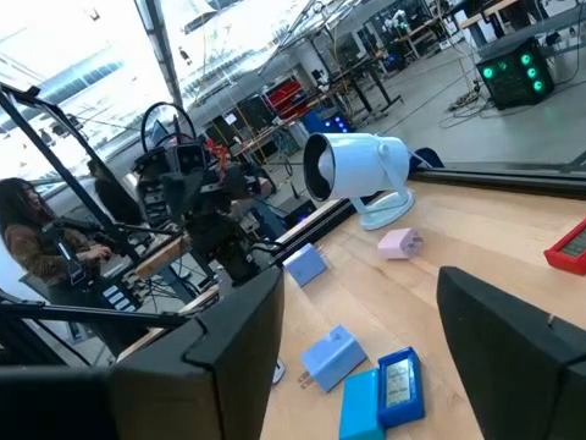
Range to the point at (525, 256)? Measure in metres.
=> 0.373 metres
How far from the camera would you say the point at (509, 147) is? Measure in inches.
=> 104.9 inches
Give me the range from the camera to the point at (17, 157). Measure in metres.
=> 4.216 metres
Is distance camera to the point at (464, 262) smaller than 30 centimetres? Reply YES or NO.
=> NO
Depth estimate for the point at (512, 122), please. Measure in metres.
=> 3.038 metres
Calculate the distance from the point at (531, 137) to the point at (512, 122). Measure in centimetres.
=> 50.7 centimetres
